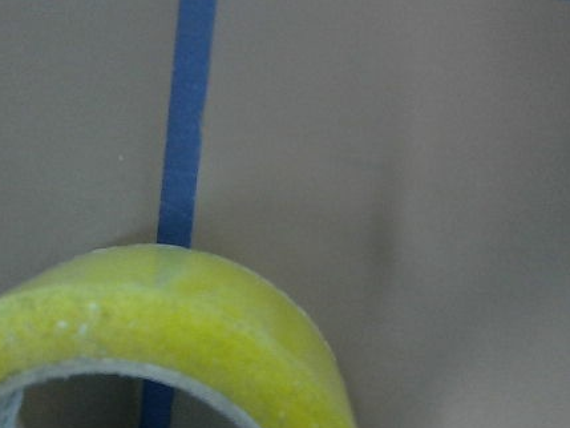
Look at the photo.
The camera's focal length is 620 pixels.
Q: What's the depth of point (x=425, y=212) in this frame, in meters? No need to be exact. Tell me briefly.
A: The camera is separated from point (x=425, y=212) by 0.18 meters.
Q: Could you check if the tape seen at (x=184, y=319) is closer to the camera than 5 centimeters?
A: no
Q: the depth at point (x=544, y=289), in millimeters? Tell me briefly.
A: The camera is separated from point (x=544, y=289) by 180 millimeters.
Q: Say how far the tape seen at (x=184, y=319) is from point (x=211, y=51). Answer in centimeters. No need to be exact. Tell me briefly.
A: The tape seen at (x=184, y=319) and point (x=211, y=51) sit about 9 centimeters from each other.
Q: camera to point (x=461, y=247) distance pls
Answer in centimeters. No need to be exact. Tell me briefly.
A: Measured from the camera, point (x=461, y=247) is 18 centimeters away.
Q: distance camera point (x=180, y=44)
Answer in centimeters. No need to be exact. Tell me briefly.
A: From where the picture was taken, point (x=180, y=44) is about 17 centimeters away.
